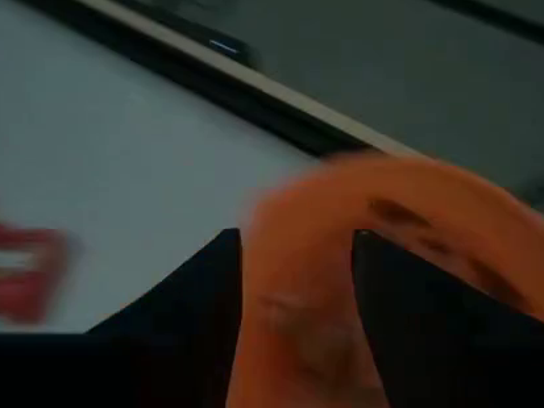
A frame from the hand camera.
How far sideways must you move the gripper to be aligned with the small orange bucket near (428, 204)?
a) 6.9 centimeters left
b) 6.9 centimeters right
b) 6.9 centimeters right
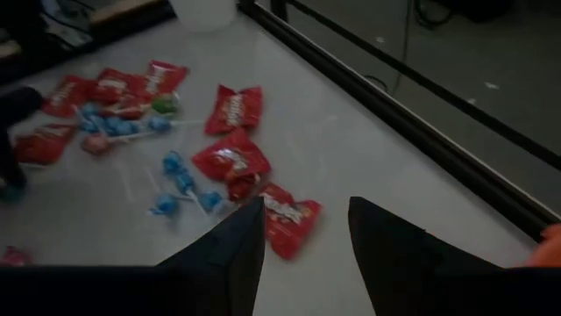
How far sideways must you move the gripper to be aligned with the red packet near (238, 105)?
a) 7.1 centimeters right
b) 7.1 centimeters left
b) 7.1 centimeters left
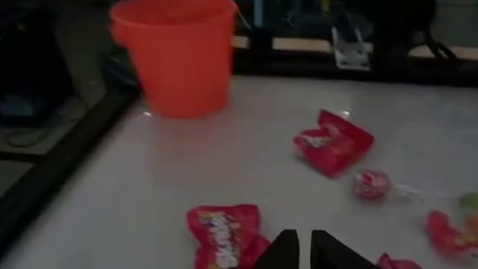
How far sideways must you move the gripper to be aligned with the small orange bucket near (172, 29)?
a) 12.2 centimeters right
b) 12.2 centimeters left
b) 12.2 centimeters left
